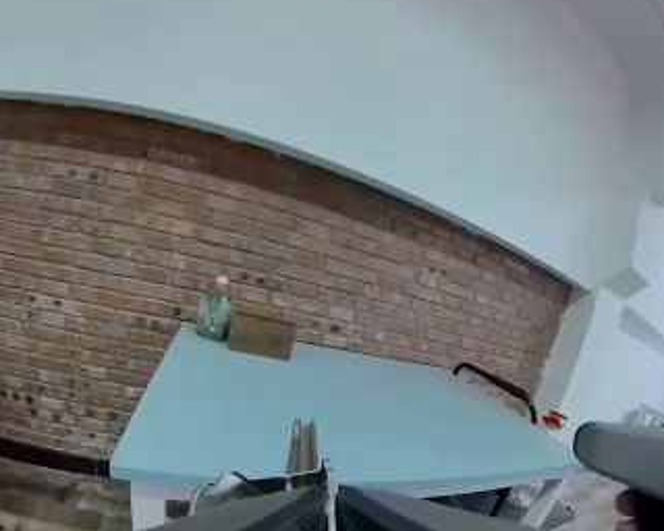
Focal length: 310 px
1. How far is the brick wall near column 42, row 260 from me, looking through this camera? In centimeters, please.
87.2 centimeters.
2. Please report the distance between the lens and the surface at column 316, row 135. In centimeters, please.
103.2 centimeters.
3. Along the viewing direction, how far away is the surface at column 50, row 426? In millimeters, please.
869 millimeters.
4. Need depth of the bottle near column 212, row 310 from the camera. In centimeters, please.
90.8 centimeters.
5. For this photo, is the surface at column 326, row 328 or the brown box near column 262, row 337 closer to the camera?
The brown box near column 262, row 337.
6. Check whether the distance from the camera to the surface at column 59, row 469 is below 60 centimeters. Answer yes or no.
No.
